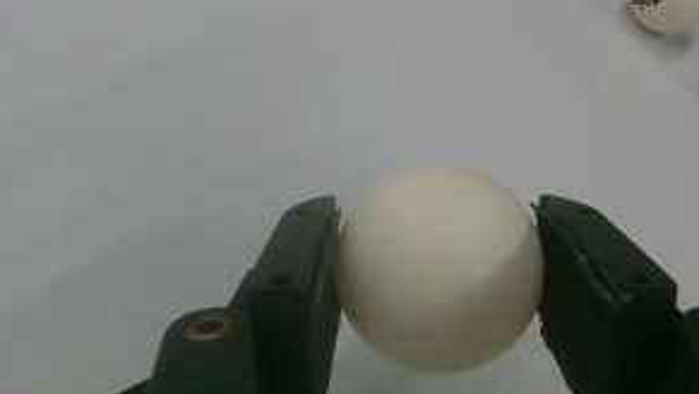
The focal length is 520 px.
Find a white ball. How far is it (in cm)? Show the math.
Position in the image: (438, 267)
Endpoints: (439, 166), (439, 371)
Apparent size = 371 − 166 = 205 px
Actual size ≈ 3.5 cm
Depth = focal length × actual size ÷ apparent size = 520 × 3.5 ÷ 205 = 8.9 cm
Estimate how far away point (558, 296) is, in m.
0.09
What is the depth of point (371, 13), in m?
0.23
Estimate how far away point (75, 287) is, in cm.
14.6
